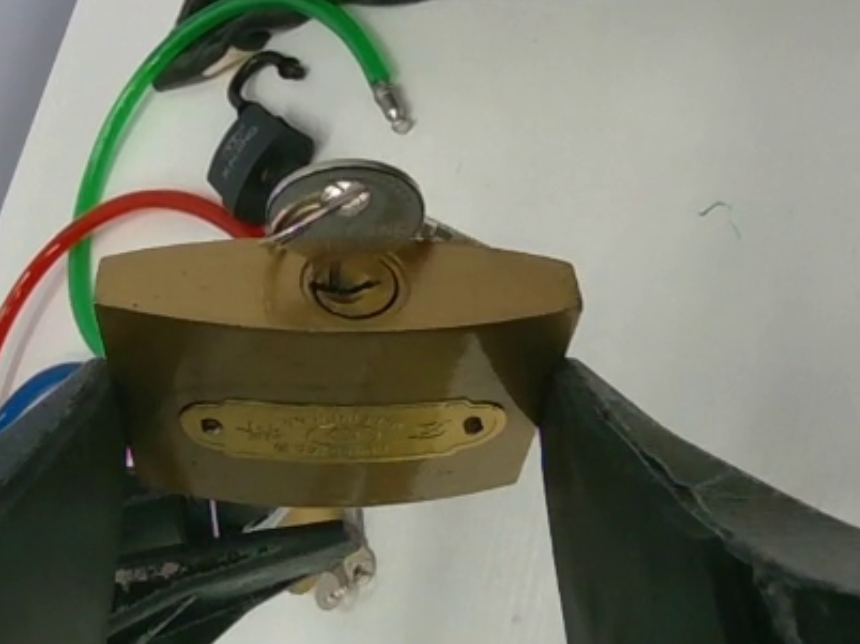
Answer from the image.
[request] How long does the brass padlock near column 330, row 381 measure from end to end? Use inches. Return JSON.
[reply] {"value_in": 2.4}
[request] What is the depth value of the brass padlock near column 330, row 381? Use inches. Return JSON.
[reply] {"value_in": 4.9}
